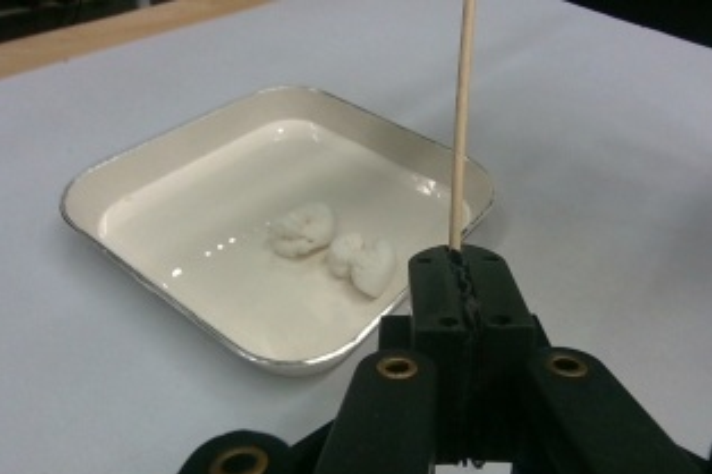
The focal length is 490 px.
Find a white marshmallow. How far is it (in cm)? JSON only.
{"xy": [304, 230], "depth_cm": 21.0}
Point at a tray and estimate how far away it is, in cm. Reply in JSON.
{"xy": [178, 205], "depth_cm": 23.2}
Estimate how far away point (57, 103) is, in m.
0.284
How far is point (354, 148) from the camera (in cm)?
27.7
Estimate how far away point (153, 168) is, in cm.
23.8
